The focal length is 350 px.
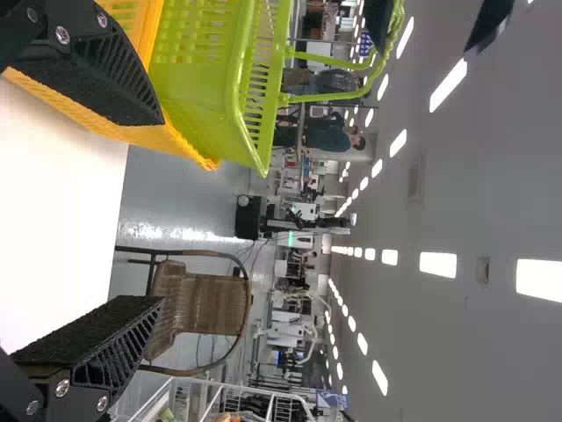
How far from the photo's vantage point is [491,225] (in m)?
3.29

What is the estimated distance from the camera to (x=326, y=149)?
5761 millimetres

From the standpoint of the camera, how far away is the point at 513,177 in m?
3.02

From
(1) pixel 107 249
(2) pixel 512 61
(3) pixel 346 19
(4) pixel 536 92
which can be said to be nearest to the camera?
(1) pixel 107 249

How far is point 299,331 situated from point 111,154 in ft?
25.16

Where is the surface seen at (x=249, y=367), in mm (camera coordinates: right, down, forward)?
(-717, 3256, 7050)

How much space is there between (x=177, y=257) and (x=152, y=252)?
123.3 centimetres

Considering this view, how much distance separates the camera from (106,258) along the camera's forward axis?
1.970 ft

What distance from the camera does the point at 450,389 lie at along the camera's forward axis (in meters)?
3.74

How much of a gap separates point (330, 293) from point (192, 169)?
6.50m

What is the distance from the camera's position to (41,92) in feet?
1.20

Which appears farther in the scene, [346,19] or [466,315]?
[346,19]

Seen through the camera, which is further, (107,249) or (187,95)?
(107,249)

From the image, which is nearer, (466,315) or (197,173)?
(197,173)

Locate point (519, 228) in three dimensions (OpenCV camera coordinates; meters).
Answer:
(1.954, 0.160, 2.859)

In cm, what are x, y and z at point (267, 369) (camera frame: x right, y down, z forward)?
(-39.8, 366.6, 785.1)

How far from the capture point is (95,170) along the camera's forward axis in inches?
21.49

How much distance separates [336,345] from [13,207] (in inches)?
349.54

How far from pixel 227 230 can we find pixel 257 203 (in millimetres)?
589

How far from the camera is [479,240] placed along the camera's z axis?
3.46 metres

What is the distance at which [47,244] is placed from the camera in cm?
46.3

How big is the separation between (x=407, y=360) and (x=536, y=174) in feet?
11.49

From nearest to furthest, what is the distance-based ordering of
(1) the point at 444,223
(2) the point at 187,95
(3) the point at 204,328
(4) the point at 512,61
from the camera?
(2) the point at 187,95 < (3) the point at 204,328 < (4) the point at 512,61 < (1) the point at 444,223
